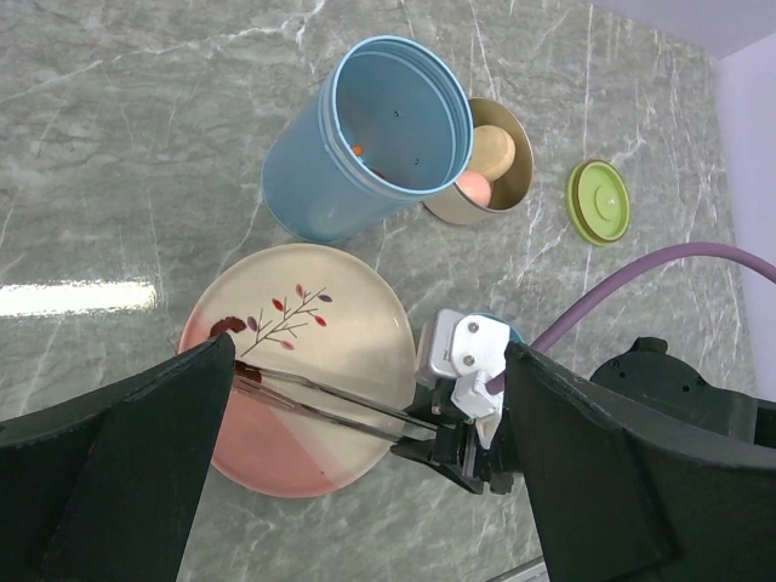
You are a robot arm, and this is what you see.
<question>How far forward must the end effector still travel before its fingertips draw level with the beige egg? Tell me briefly.</question>
<answer>Estimated 0.339 meters.</answer>
<question>Operator check: the beige egg left or right of TCP? Tell me briefly.</question>
<answer>Right.</answer>
